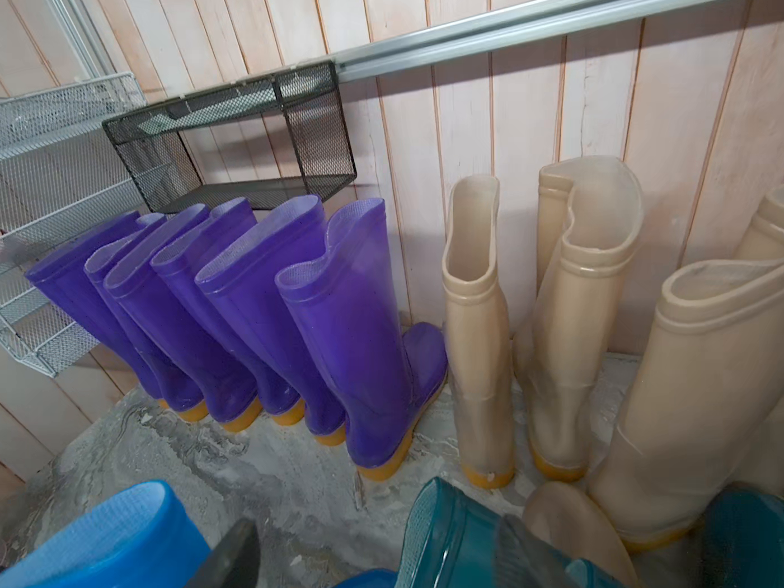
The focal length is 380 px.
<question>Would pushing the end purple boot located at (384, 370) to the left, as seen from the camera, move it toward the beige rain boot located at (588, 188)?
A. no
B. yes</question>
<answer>A.</answer>
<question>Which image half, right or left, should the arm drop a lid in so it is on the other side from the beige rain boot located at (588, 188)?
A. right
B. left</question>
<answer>B.</answer>
